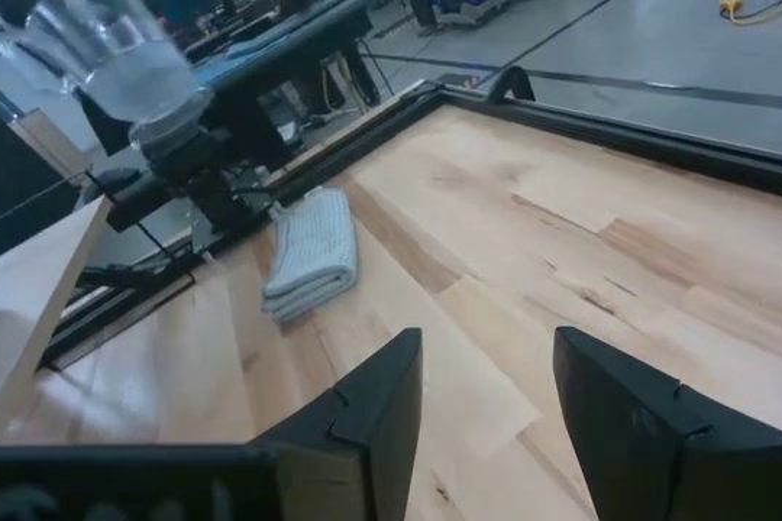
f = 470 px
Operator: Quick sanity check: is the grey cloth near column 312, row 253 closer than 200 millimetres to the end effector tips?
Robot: No
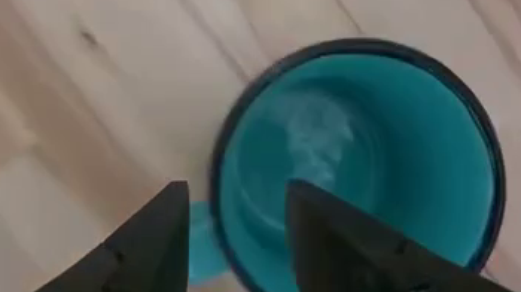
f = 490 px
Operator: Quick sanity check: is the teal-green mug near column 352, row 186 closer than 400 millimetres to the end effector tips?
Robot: Yes
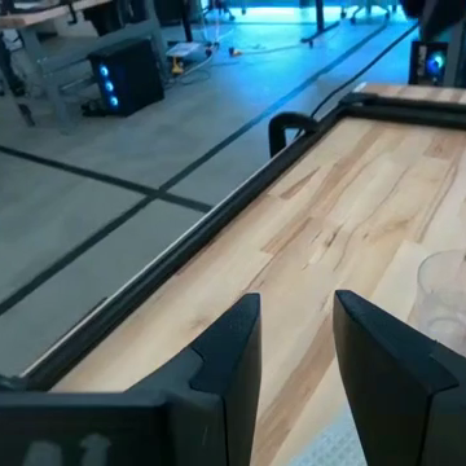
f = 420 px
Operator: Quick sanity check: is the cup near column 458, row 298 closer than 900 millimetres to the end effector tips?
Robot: Yes
